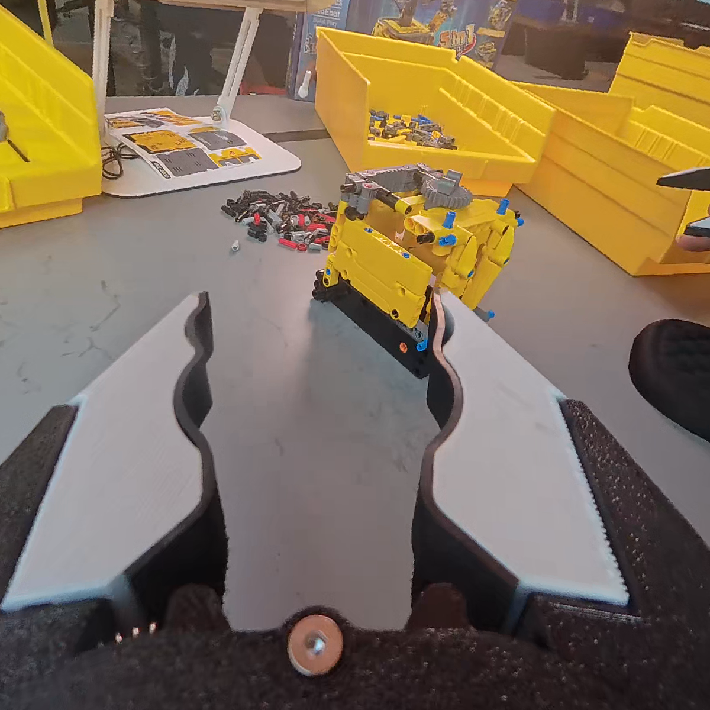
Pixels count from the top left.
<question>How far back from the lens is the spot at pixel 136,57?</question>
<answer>About 86.5 inches</answer>
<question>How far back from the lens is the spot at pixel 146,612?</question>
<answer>About 2.5 inches</answer>
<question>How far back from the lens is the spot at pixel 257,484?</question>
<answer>About 9.0 inches</answer>
